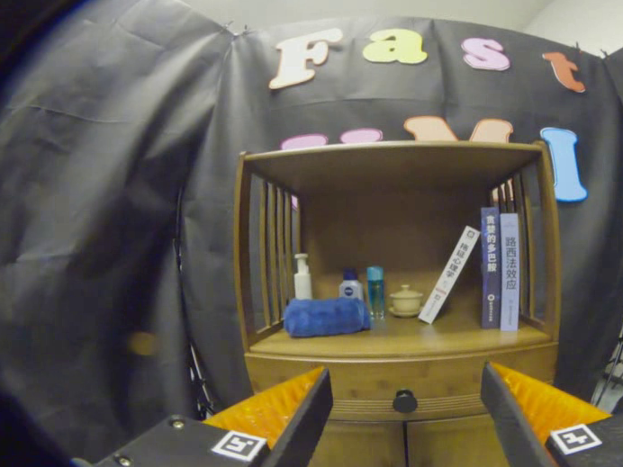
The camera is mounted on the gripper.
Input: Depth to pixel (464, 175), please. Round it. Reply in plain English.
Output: In camera coordinates, pixel (464, 175) has a depth of 61 centimeters.
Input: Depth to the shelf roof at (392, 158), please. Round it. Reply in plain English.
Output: In camera coordinates, the shelf roof at (392, 158) has a depth of 54 centimeters.
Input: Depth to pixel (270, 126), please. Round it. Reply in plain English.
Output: In camera coordinates, pixel (270, 126) has a depth of 99 centimeters.
